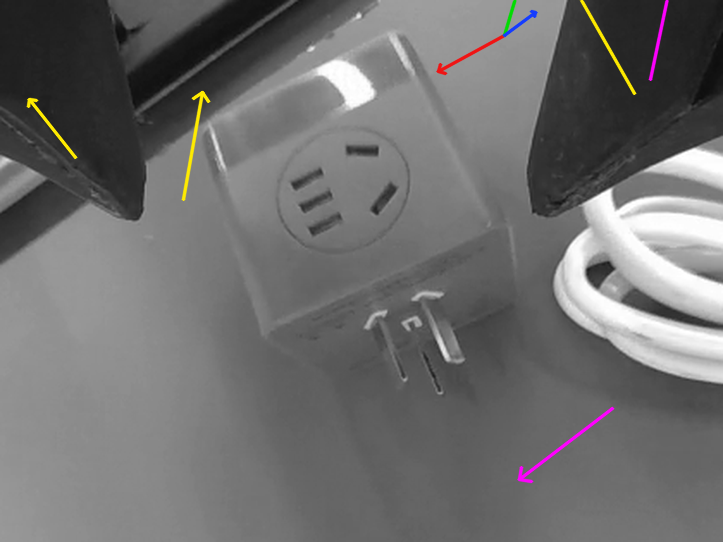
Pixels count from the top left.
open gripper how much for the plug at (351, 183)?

Looks like 0.058 m.

